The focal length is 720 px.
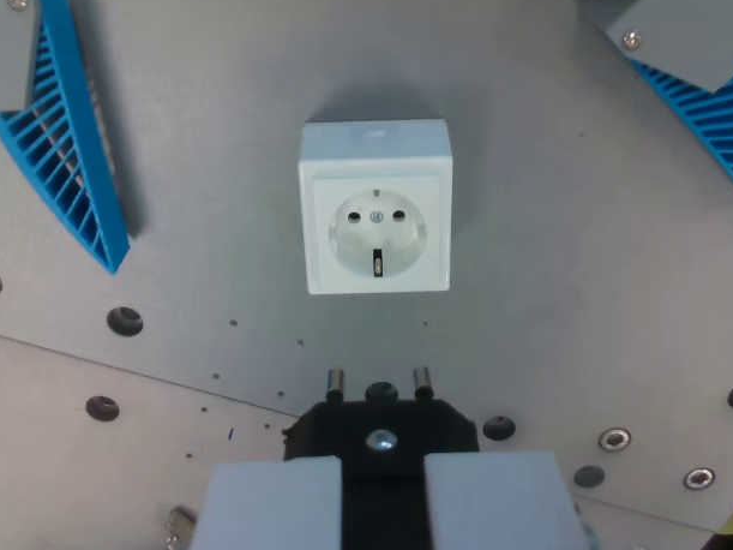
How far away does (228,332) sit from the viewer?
1.234 feet

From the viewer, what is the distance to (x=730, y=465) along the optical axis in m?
0.419

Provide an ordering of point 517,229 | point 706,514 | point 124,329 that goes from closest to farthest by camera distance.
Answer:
point 517,229
point 124,329
point 706,514

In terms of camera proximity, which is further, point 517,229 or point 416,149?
point 517,229

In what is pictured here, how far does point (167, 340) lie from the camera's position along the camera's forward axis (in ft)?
1.242

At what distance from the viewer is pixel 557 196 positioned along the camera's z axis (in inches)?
13.38

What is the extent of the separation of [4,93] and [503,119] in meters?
0.203

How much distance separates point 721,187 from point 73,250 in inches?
12.03

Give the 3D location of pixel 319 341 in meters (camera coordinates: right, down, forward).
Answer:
(-0.025, 0.034, 0.379)

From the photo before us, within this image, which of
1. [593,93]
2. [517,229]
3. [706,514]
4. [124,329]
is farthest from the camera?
[706,514]

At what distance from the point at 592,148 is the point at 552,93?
0.106ft

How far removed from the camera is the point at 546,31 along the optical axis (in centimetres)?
30.4

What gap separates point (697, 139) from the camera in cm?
32.6

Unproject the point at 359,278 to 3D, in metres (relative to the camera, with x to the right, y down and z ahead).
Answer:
(-0.003, 0.001, 0.306)

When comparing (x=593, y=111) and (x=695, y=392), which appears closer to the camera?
(x=593, y=111)

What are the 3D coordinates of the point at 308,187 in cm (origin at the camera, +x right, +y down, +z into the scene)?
(-2.3, -3.4, 28.8)

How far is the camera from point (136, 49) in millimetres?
308

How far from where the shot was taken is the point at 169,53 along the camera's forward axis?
0.309 meters

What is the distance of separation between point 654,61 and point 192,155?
0.642ft

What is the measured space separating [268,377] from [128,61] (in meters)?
0.172

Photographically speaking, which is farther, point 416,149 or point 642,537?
point 642,537

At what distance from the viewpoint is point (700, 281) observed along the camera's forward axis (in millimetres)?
361

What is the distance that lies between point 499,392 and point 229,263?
0.159 m
